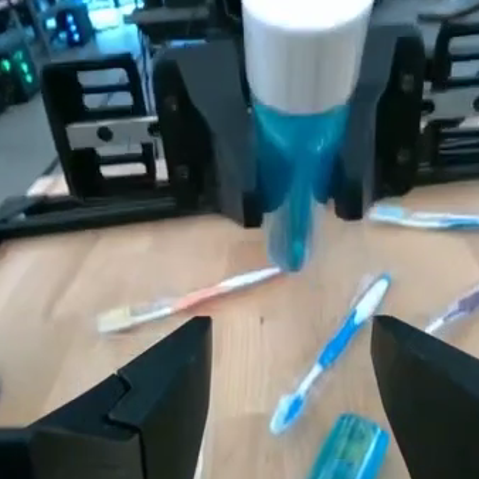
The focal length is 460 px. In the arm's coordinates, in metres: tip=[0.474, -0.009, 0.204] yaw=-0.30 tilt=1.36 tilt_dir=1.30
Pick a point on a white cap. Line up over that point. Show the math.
White cap: pixel (305, 26)
Where the gripper would land: (289, 331)
Offset right in the image ≈ 0.010 m
Offset up in the image ≈ -0.002 m
Image right, in the arm's axes = (cos(yaw), sin(yaw)) = (cos(-0.30), sin(-0.30)) = (0.955, -0.296)
Image up, in the arm's axes = (-sin(yaw), cos(yaw)) = (0.296, 0.955)
Move = offset right × image right + offset up × image up = 0.010 × (0.955, -0.296) + (-0.002) × (0.296, 0.955) = (0.009, -0.005) m
Goal = tip + move = (0.474, -0.009) + (0.009, -0.005) = (0.483, -0.014) m
Distance to move = √(0.009² + (-0.005)²) = 0.010 m
Lined up before the move (within 0.02 m)? 0.010 < 0.02, so yes
